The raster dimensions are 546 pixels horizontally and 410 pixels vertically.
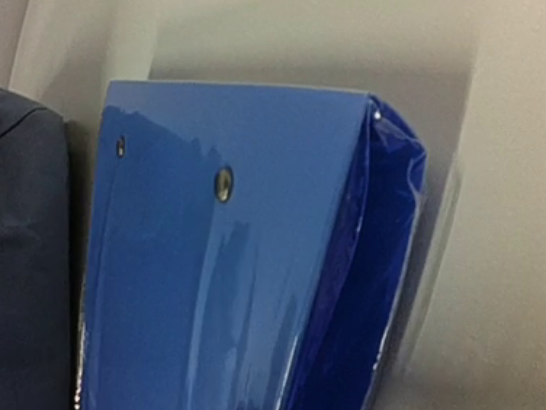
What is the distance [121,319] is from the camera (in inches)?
6.67

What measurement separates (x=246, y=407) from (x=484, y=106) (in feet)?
0.26

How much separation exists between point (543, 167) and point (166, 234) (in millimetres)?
102

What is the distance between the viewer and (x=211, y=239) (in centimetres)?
12.0

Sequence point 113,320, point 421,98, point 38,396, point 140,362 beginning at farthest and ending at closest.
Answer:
point 38,396 > point 113,320 > point 140,362 > point 421,98

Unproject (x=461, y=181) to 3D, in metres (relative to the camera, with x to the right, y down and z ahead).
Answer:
(0.036, -0.005, 0.090)

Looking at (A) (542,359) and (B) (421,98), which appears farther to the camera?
(B) (421,98)

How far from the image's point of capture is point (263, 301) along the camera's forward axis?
10.0 cm

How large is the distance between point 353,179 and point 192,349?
0.218ft

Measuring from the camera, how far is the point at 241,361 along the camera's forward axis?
0.10m

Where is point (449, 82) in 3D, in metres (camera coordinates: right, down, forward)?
(0.035, -0.025, 0.094)

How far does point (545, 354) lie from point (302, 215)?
0.164 feet

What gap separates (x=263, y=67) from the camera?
147mm

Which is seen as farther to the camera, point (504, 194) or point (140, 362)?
point (140, 362)

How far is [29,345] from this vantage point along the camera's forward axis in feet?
0.78

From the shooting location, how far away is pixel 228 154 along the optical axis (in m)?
0.12

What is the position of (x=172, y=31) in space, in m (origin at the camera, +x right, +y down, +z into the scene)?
(-0.043, -0.075, 0.206)

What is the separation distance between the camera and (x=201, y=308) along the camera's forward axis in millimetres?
121

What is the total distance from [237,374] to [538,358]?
0.203 ft

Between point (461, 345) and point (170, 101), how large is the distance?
0.350 ft

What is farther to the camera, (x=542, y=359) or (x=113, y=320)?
(x=113, y=320)

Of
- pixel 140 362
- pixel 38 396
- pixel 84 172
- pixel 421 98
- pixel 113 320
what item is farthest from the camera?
pixel 84 172

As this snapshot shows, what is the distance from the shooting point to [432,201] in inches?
3.75
